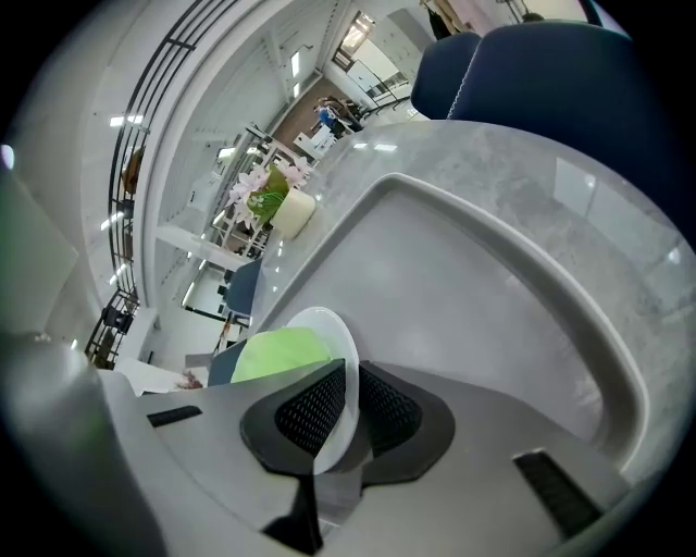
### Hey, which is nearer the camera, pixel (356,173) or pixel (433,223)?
pixel (433,223)

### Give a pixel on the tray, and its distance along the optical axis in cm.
(479,282), 8.1 cm

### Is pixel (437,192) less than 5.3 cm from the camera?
Nope

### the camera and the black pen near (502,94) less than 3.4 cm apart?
Not visible

